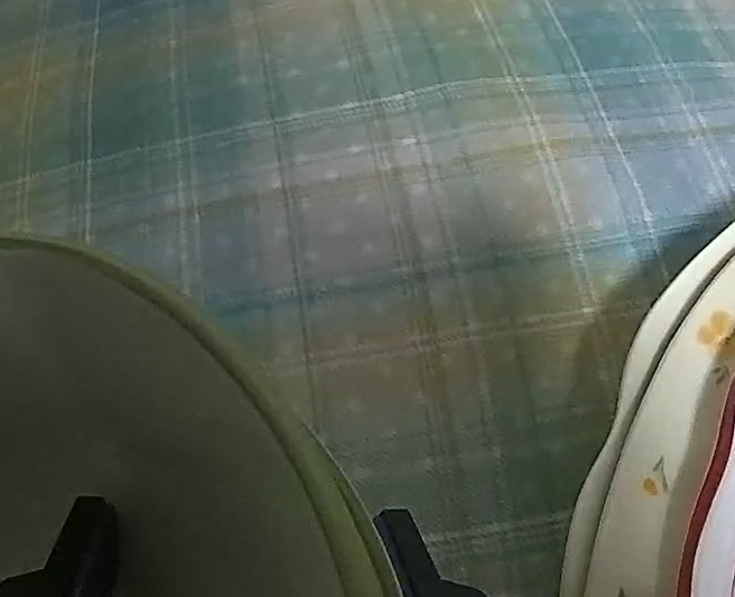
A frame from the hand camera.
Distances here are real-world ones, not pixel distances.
The Euclidean distance from the spot at (623, 118) to the spot at (92, 435) measures 18.0 cm.
Measured from the camera, the spot at (92, 435) is 10.1 cm away.
The difference in camera distance, the spot at (281, 291) minus the spot at (521, 595), is 3.5 cm.
The straight-line distance between the spot at (281, 291) and the spot at (481, 346) is 5.5 cm.
The spot at (521, 595) lies at a distance from the spot at (278, 189) of about 12.9 cm.
From the look of it, the spot at (623, 118) is 20.3 cm from the camera.
The distance between the lens and the spot at (577, 465) is 16.4 cm.
